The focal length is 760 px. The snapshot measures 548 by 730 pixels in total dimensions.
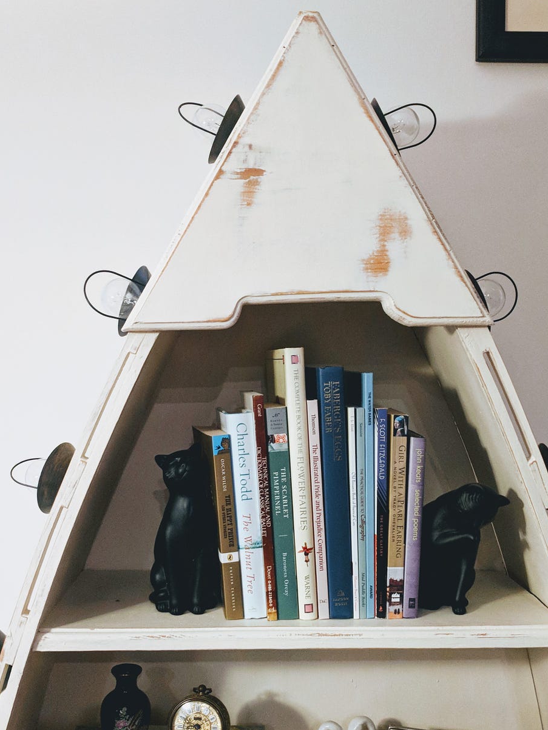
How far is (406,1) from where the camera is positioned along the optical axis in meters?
1.21

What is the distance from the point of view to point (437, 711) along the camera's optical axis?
1.12 meters

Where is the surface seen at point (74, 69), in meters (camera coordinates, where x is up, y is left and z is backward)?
(0.47, 0.31, -1.21)

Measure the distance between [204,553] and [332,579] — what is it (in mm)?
169

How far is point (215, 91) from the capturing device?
1.21 meters

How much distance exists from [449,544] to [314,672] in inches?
13.2

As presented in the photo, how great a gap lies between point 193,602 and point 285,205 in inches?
20.2

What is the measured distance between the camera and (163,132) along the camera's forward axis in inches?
47.6

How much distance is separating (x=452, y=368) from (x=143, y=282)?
0.42 metres

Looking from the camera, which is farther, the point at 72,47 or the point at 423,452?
the point at 72,47

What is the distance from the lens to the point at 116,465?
1.08m

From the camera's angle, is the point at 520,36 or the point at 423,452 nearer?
the point at 423,452

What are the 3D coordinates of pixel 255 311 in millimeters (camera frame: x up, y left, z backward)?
(82, 29, -1175)

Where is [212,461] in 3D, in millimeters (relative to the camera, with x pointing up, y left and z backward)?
(-120, 77, -954)

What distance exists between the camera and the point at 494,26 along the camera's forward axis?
47.3 inches

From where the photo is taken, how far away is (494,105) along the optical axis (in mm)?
1218

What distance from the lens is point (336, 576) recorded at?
0.95 metres

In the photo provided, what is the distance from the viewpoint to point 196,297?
2.83 feet

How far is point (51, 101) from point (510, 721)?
118 cm

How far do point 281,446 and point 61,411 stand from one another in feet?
1.43

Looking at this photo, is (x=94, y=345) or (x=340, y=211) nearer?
(x=340, y=211)
